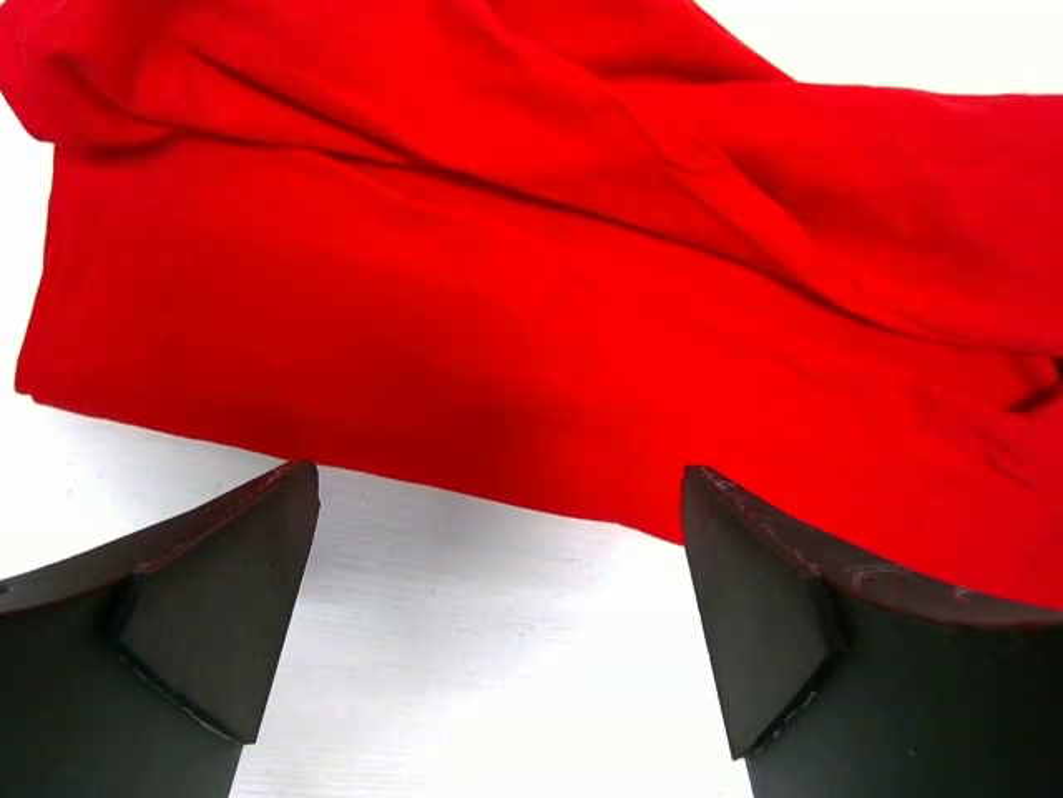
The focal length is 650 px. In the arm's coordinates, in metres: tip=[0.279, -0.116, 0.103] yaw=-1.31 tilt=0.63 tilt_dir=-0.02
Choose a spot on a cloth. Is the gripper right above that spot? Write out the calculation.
Cloth: pixel (529, 253)
Going straight down, the gripper lands at: (456, 382)
Offset right in the image ~ 0.026 m
Offset up in the image ~ 0.046 m
Image right, in the arm's axes = (cos(yaw), sin(yaw)) = (cos(-1.31), sin(-1.31)) = (0.258, -0.966)
Image up, in the arm's axes = (-sin(yaw), cos(yaw)) = (0.966, 0.258)
Move = offset right * image right + offset up * image up = 0.026 * (0.258, -0.966) + 0.046 * (0.966, 0.258) = (0.051, -0.013) m
New position = tip + move = (0.279, -0.116) + (0.051, -0.013) = (0.330, -0.129) m
Length of the move = sqrt(0.051**2 + (-0.013)**2) = 0.053 m
Lined up (within 0.02 m)? 0.053 >= 0.02, so no
